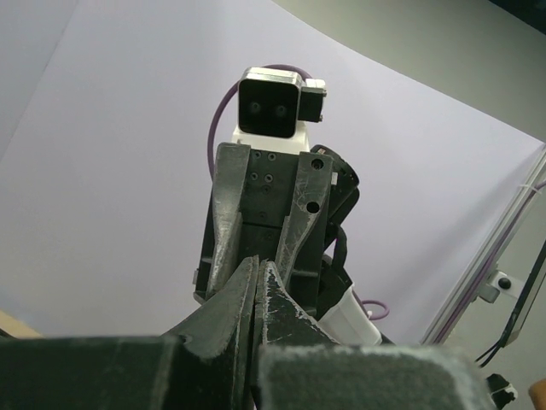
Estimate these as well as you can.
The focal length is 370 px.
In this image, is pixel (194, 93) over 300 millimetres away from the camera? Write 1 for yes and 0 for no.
1
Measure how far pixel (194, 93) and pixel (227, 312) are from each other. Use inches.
31.2 inches.
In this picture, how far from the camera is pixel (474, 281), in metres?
0.745 metres.
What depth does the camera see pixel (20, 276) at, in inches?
34.1 inches.
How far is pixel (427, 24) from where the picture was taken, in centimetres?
208.5 centimetres.
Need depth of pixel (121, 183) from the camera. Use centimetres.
83.9 centimetres.
